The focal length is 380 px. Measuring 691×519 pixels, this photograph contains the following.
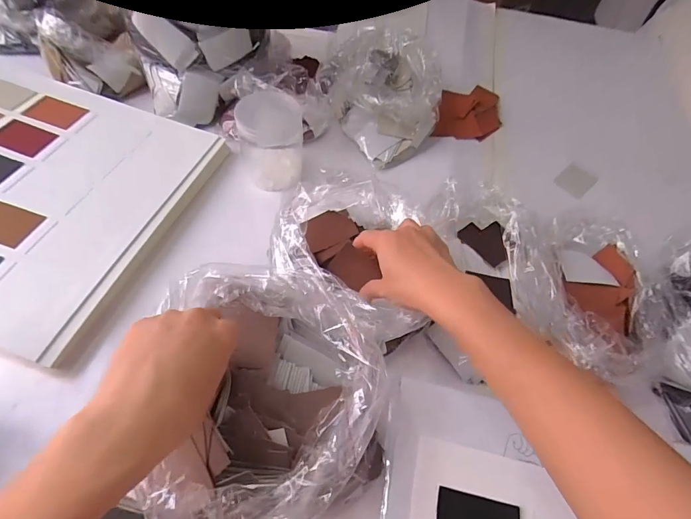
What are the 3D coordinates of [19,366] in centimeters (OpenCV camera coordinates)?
(-31.6, 10.4, 37.2)

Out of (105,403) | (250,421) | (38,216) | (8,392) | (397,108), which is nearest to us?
(105,403)

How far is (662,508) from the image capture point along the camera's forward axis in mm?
186

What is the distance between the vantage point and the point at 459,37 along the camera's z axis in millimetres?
779

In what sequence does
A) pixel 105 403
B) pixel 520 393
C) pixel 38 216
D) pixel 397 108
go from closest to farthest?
1. pixel 105 403
2. pixel 520 393
3. pixel 38 216
4. pixel 397 108

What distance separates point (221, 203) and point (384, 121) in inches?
10.51

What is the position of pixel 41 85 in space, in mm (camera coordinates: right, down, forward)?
(-438, -250, 553)

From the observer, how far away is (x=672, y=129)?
0.768 m

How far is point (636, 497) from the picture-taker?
194 mm

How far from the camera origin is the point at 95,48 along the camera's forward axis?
1.857 feet

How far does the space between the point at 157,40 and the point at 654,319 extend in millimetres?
690

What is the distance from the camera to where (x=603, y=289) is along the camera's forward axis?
46.0cm

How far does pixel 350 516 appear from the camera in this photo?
1.067 ft

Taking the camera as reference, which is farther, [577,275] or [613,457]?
[577,275]

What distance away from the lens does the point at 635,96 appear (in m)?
0.854

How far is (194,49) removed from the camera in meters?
0.524

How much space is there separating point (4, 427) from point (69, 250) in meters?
0.179

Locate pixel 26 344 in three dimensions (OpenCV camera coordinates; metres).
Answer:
(-0.305, 0.081, 0.368)

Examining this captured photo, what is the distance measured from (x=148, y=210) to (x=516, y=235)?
0.443 m

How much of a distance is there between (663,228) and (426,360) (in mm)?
711

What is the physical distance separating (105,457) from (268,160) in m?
0.433

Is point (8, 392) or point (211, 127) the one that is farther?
point (211, 127)
